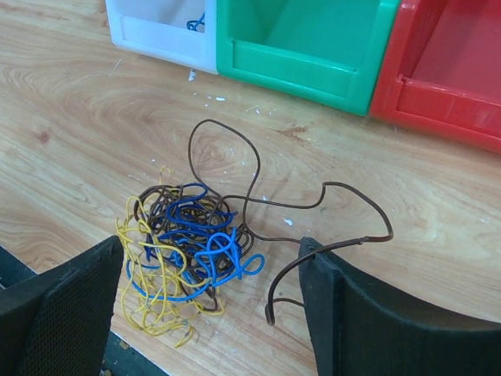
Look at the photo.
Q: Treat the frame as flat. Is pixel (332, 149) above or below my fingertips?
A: above
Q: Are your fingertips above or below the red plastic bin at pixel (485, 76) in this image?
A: below
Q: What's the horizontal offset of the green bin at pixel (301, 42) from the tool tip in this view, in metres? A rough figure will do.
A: right: 0.07 metres
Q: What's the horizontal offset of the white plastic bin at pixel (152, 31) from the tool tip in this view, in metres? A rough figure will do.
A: left: 0.06 metres
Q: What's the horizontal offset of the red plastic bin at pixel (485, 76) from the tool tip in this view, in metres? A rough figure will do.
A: right: 0.18 metres
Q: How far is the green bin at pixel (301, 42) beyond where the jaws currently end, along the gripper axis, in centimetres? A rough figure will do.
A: 21 centimetres
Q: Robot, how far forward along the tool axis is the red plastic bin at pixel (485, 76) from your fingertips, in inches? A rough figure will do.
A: 6 inches
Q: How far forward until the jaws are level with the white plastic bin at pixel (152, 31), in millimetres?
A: 228 millimetres
